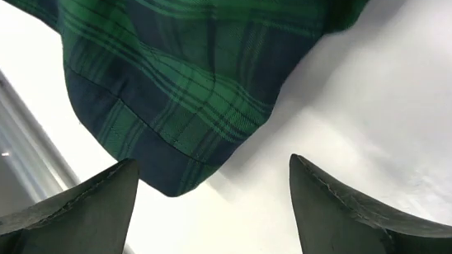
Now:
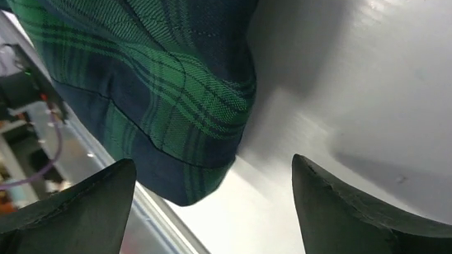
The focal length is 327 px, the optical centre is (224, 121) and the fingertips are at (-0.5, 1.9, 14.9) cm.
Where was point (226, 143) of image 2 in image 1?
[232, 147]
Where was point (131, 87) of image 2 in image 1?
[146, 92]
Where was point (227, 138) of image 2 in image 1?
[237, 142]
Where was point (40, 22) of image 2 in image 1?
[86, 20]
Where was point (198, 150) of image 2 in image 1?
[209, 149]
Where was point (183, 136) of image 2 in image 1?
[199, 137]
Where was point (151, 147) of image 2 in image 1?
[160, 142]
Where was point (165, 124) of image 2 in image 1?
[182, 126]
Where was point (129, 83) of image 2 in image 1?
[144, 89]
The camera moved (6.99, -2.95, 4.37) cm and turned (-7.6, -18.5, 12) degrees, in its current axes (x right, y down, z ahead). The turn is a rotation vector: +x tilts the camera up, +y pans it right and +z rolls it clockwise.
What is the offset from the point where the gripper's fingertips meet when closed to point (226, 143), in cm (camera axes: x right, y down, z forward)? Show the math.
Match in image 1: (232, 147)
Lens distortion: small
With the camera's turn undone = (232, 147) rotated by (7.6, 18.5, -12) degrees = (343, 90)
Shift in x = 343 - 226 = 117 px
Pixels from centre = 343 - 224 = 119 px
Depth = (focal length * move right - pixels from centre * move ahead) / shift = (327 * 6.99 - 119 * 4.37) / 117 = (2285.73 - 520.03) / 117 = 1765.7 / 117 = 15.1 cm
Right of the camera = (x - centre x) * depth / focal length = (226 - 224) * 15.1 / 327 = 0.1 cm
Down from the camera = (y - centre y) * depth / focal length = (143 - 121) * 15.1 / 327 = 1.0 cm
Offset = (right, down, depth) - fingertips = (0.1, 1.0, 15.1) - (-0.5, 1.9, 14.9) = (0.6, -0.9, 0.2) cm
Would the fingertips close on that exact spot? maybe
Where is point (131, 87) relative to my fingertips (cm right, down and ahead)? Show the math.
Match in image 1: (146, 92)
Lens distortion: small
With the camera's turn undone = (146, 92) rotated by (7.6, 18.5, -12) degrees = (243, 55)
Shift in x = 243 - 131 = 112 px
Pixels from centre = 243 - 224 = 19 px
Depth = (focal length * move right - pixels from centre * move ahead) / shift = (327 * 6.99 - 19 * 4.37) / 112 = (2285.73 - 83.03) / 112 = 2202.7 / 112 = 19.7 cm
Right of the camera = (x - centre x) * depth / focal length = (131 - 224) * 19.7 / 327 = -5.6 cm
Down from the camera = (y - centre y) * depth / focal length = (87 - 121) * 19.7 / 327 = -2.0 cm
Offset = (right, down, depth) - fingertips = (-5.6, -2.0, 19.7) - (-0.5, 1.9, 14.9) = (-5.1, -3.9, 4.8) cm
Would the fingertips close on that exact spot? no
